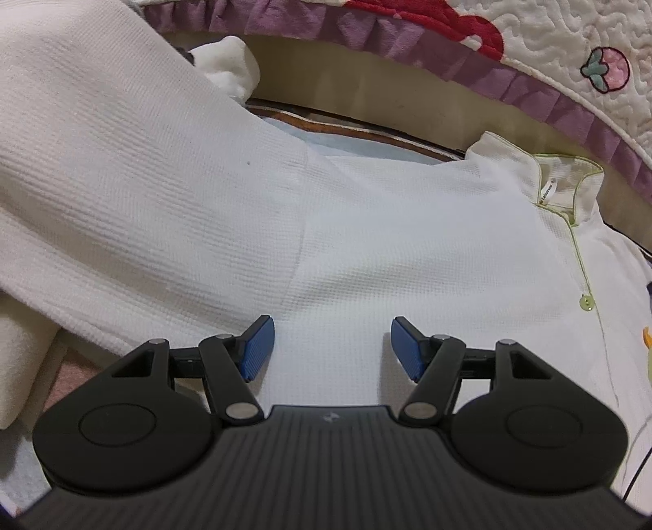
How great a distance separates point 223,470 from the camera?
0.04 meters

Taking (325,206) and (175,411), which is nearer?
(175,411)

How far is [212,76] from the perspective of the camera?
0.24 meters

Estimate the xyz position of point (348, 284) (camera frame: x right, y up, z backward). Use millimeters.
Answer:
(11, -19, -184)

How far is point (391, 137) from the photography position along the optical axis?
1.114ft

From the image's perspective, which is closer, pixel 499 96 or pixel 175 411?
pixel 175 411

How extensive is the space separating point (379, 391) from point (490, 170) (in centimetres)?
26.9

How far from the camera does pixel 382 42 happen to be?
0.26 m

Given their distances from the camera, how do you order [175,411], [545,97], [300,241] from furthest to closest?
[545,97] > [300,241] > [175,411]

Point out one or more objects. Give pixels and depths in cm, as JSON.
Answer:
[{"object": "white shirt", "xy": [366, 228], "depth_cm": 21.9}, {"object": "pale green button", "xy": [586, 303], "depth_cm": 20.9}, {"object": "green-trimmed collar", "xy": [571, 183], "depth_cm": 28.7}]

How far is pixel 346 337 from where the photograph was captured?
164 mm

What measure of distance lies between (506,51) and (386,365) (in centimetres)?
33.2

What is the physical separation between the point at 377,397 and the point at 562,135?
374 millimetres

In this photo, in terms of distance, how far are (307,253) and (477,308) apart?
121mm

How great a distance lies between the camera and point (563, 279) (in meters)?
0.23

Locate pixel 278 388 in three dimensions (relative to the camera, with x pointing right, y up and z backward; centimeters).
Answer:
(-2.6, -6.8, -14.2)

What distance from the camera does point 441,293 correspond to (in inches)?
7.55

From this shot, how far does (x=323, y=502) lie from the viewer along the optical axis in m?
0.04
